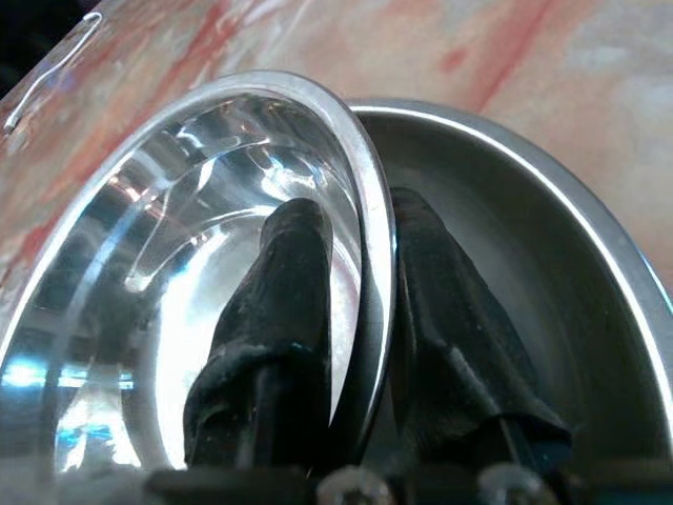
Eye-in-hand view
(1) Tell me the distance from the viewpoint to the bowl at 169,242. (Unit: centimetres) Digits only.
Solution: 16.2
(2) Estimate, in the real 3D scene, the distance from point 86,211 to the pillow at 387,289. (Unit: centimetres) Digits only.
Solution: not in the image
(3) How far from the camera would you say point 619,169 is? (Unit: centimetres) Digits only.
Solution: 10.4
